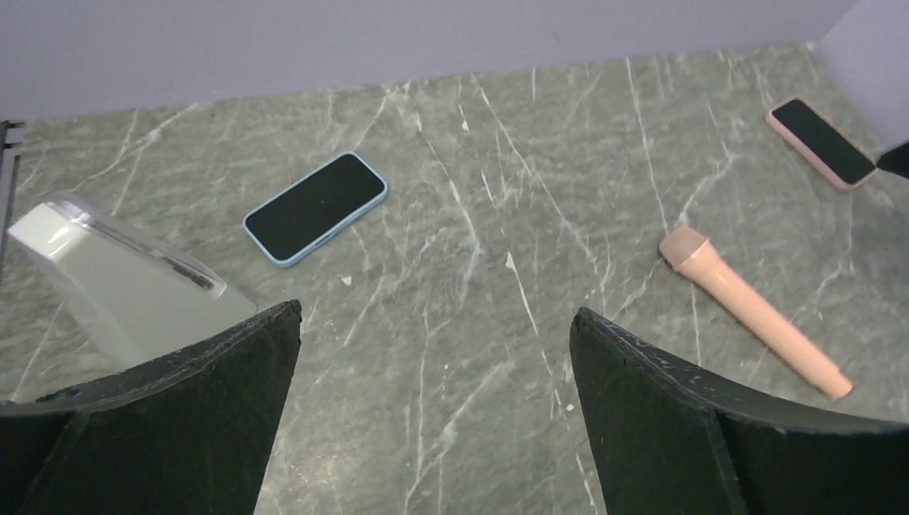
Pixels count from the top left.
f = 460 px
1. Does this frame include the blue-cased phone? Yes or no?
yes
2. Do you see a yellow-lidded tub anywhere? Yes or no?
no
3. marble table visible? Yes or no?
yes
